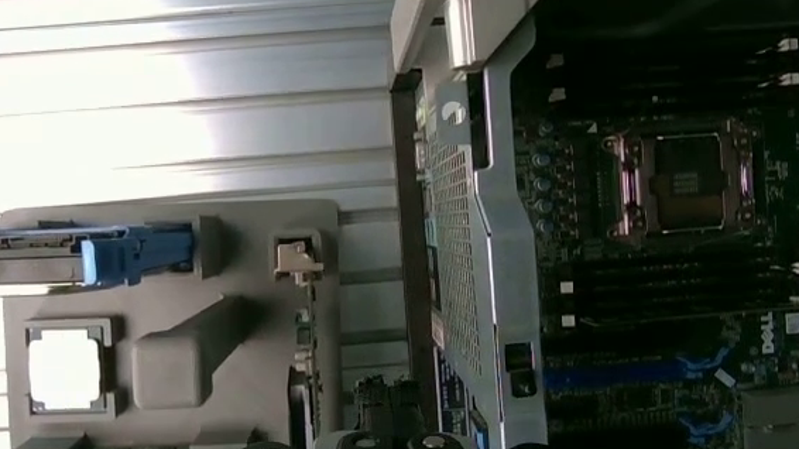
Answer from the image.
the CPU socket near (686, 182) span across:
8.5 cm
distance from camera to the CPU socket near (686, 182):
34.4 cm
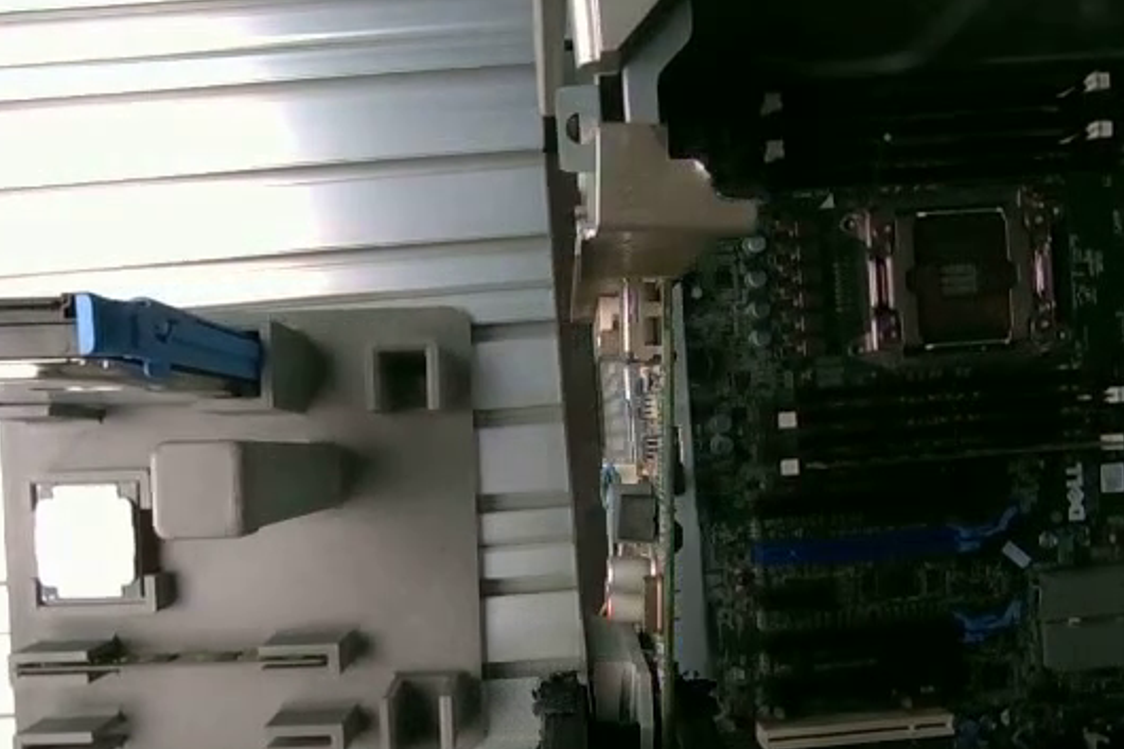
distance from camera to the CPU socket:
36.8 cm
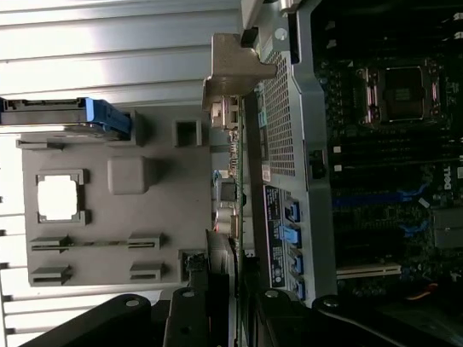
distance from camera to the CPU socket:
37.6 cm
